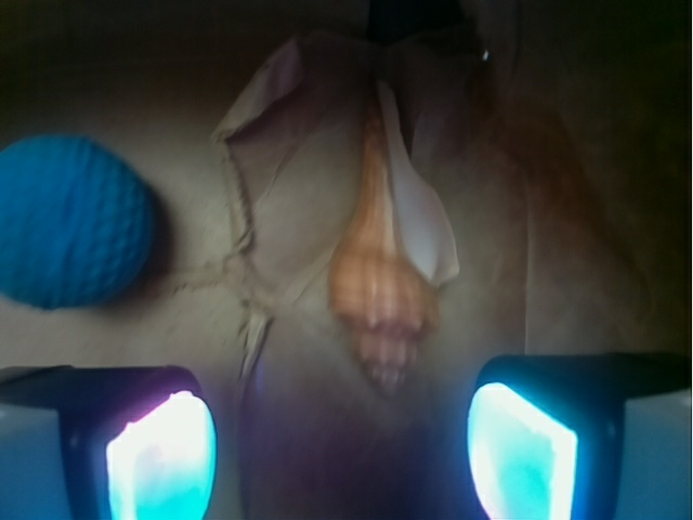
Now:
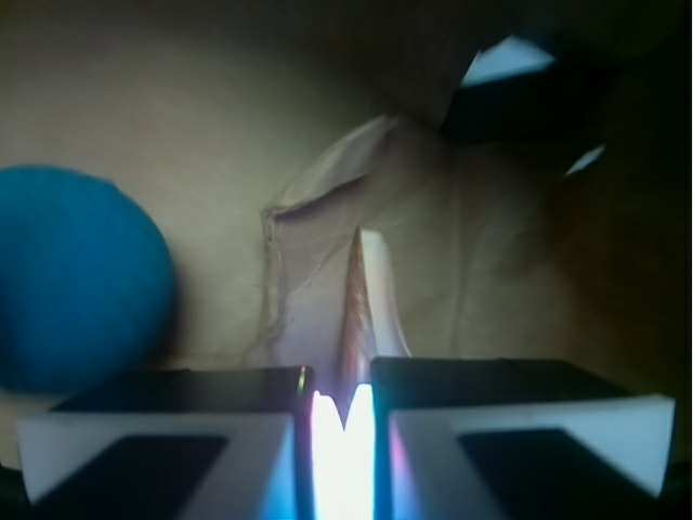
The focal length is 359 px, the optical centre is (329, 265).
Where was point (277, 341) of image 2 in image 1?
[250, 246]
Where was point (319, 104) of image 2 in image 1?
[251, 35]
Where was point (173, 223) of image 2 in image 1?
[149, 167]
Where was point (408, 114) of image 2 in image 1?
[333, 24]
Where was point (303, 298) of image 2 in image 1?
[265, 207]
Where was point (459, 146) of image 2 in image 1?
[387, 43]
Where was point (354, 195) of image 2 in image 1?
[291, 110]
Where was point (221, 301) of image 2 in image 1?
[201, 222]
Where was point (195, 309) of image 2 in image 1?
[181, 232]
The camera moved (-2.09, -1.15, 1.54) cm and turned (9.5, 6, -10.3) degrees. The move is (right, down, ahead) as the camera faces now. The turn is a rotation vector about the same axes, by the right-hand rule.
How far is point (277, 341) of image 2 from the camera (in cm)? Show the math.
Same point in image 1: (250, 246)
Lens distortion: small
Without the rotation = (250, 246) rotated by (-9.5, -6, 10.3) degrees = (209, 288)
Shift in x = 209 - 277 = -68 px
Pixels from centre = 209 - 329 = -120 px
Depth = (focal length * move right - pixels from centre * move ahead) / shift = (359 * (-2.09) - (-120) * 1.54) / (-68) = (-750.31 - (-184.8)) / (-68) = -565.51 / (-68) = 8.3 cm
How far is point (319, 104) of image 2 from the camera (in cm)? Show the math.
Same point in image 1: (251, 35)
Lens distortion: too large to triangulate
Estimated depth: about 9.5 cm
